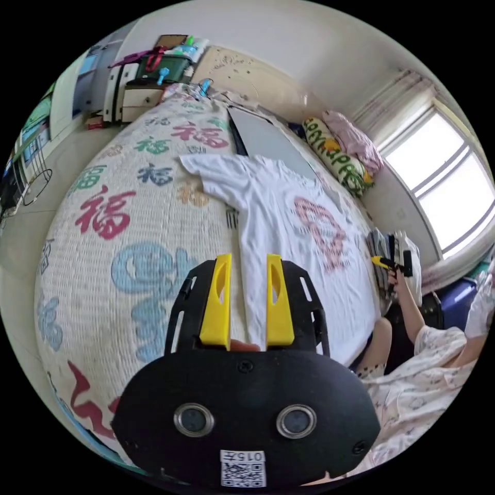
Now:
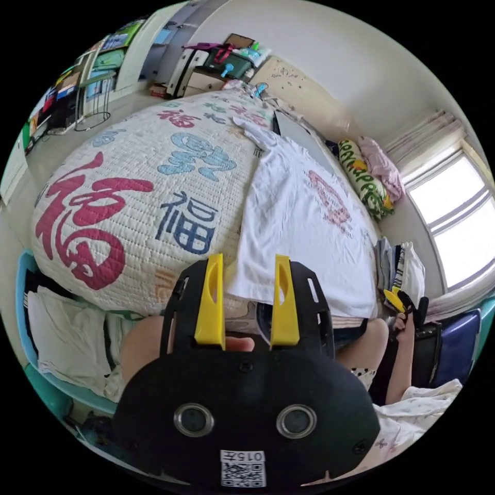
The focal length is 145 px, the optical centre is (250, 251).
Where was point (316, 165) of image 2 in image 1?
[297, 180]
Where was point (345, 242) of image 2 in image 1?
[346, 279]
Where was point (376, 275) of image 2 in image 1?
[375, 275]
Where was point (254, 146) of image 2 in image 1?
[224, 207]
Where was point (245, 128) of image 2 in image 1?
[202, 175]
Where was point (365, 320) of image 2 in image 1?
[371, 332]
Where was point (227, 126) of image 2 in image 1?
[177, 183]
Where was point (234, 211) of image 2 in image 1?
hidden
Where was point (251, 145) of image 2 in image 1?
[219, 208]
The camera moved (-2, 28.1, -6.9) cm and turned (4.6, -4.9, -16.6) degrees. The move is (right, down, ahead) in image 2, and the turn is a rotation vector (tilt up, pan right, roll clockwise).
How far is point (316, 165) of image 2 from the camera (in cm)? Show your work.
Match in image 1: (297, 180)
Lens distortion: too large to triangulate
Estimated depth ≈ 67.8 cm
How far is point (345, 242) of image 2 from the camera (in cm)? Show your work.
Match in image 1: (346, 279)
Lens distortion: too large to triangulate
Estimated depth ≈ 48.7 cm
